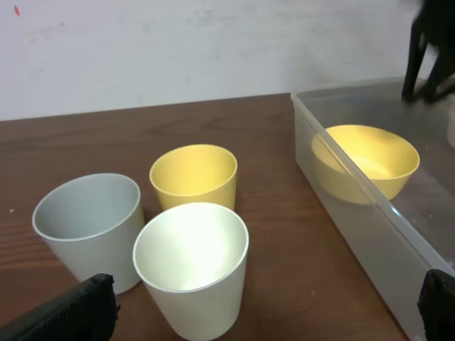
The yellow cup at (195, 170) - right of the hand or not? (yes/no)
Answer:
No.
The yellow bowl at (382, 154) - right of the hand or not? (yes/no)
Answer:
Yes.
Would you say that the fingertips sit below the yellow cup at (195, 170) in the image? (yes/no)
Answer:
Yes.
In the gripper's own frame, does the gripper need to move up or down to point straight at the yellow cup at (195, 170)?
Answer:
down
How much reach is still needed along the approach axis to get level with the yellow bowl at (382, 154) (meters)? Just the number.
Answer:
0.288
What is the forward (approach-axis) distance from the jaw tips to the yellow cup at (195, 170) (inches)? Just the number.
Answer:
8.5
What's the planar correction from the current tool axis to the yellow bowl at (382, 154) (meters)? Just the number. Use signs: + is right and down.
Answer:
0.147, 0.075
